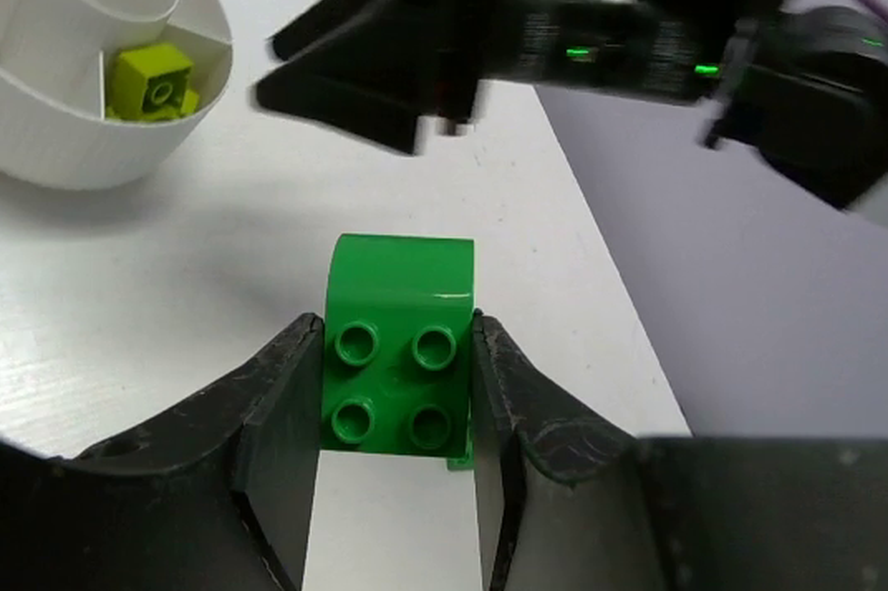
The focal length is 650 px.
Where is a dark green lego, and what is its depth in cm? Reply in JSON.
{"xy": [398, 376], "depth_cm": 13.6}
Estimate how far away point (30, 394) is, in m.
0.320
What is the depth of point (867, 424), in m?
0.684
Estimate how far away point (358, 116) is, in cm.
28.9
